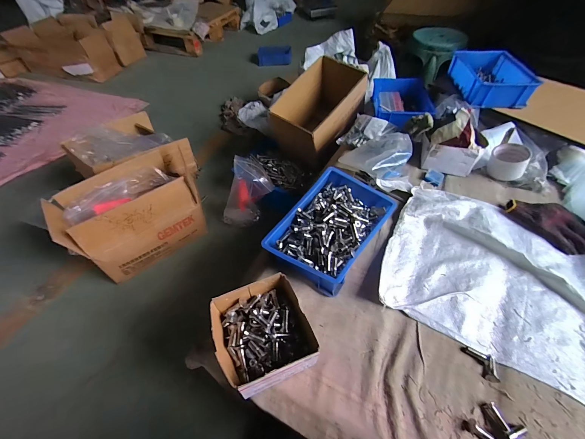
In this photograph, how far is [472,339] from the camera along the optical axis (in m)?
0.48

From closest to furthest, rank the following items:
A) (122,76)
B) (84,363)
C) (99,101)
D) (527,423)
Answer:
(527,423) < (84,363) < (99,101) < (122,76)

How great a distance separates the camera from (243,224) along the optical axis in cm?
106.4

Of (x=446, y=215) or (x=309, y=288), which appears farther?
(x=446, y=215)

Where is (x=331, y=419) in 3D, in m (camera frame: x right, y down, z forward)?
(0.058, 0.301, 0.406)

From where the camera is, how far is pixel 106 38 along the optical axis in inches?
83.59

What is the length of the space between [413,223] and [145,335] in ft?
2.63

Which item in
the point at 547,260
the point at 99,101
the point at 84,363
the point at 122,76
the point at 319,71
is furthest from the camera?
the point at 122,76

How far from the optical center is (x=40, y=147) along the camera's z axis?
1.56 m

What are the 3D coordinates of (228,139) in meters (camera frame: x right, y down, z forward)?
(-0.348, -0.436, 1.481)

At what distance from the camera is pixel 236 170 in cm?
95.4

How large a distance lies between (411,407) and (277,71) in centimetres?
227.9

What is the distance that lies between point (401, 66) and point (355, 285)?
1763 mm

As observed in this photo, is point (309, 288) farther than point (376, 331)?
Yes

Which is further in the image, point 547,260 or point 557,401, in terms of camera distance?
point 547,260

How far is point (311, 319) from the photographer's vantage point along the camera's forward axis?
1.664 ft

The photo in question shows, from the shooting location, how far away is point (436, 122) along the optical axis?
79.3cm

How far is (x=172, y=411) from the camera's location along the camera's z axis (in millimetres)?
694

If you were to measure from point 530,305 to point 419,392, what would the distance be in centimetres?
28.2

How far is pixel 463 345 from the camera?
1.532 feet

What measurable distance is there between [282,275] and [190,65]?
2.36 meters

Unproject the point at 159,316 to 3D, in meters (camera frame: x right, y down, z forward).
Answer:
(-0.401, 0.292, 0.817)

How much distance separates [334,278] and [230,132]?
1236 millimetres
